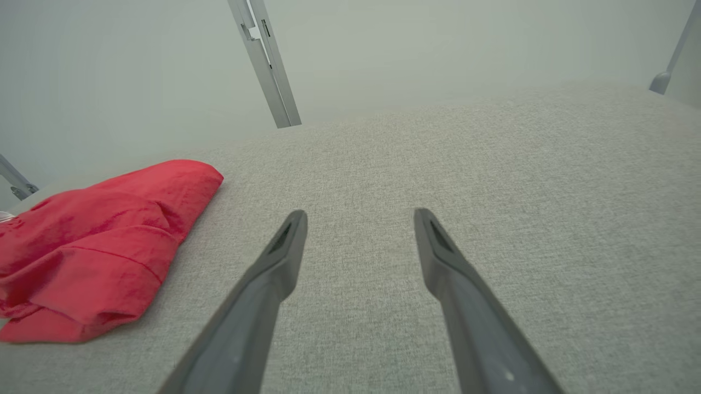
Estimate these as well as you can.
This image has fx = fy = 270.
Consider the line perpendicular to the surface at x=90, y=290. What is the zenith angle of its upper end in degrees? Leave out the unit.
26
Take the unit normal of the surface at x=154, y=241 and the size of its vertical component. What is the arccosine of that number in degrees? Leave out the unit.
63
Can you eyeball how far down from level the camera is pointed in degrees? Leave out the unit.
40
